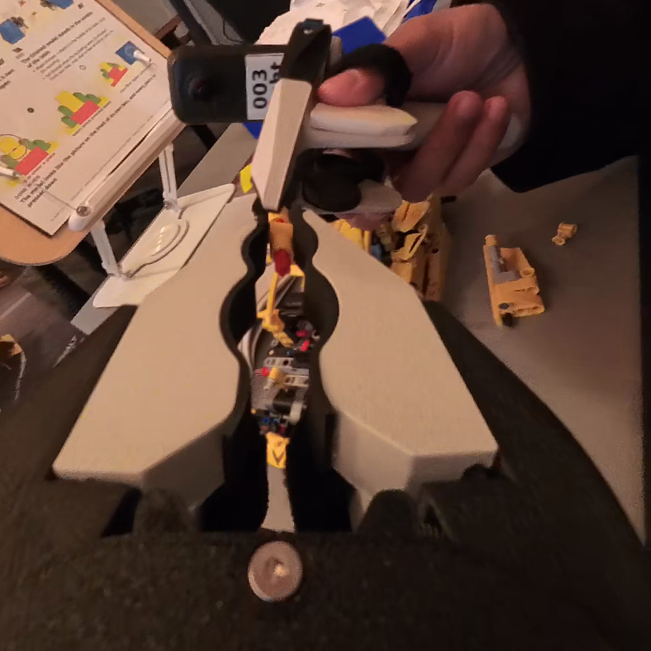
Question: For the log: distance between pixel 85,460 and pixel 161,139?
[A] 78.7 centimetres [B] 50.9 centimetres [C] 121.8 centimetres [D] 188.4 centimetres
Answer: [B]

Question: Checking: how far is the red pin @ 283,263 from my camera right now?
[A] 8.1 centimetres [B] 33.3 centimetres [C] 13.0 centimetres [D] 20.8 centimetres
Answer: [C]

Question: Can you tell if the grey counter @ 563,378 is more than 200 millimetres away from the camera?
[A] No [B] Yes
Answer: [B]

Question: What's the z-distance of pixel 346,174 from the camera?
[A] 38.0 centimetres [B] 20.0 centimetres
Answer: [B]

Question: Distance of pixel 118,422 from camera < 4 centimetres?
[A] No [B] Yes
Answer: [A]

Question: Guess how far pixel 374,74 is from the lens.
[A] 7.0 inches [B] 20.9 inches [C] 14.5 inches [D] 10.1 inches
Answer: [A]

